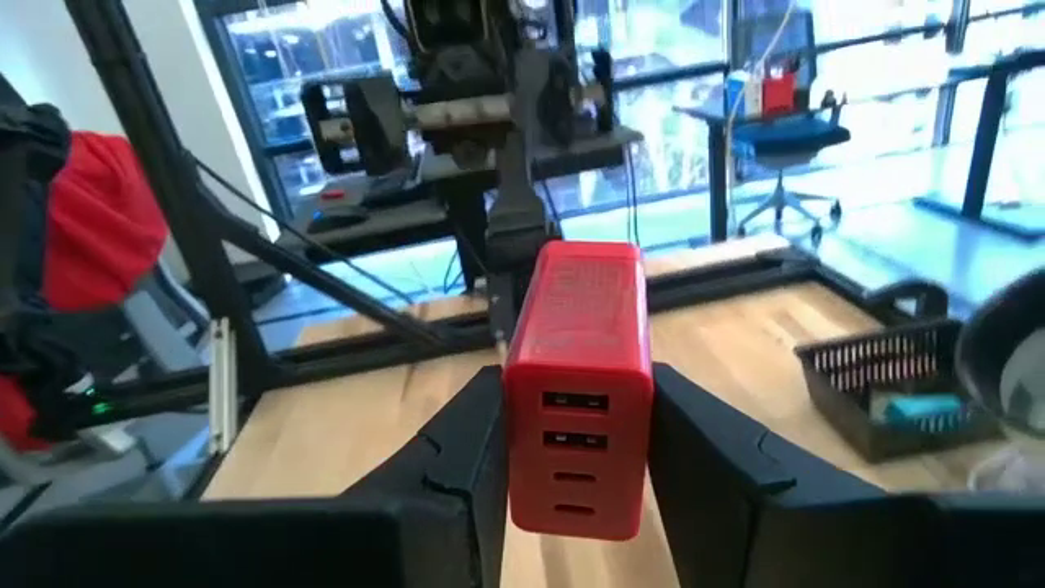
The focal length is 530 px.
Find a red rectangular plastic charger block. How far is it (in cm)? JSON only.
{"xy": [578, 369], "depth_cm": 8.9}
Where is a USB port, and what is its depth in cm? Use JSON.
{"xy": [557, 399], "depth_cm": 9.1}
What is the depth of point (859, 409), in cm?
39.7
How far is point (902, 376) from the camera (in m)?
0.486
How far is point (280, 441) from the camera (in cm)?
56.4
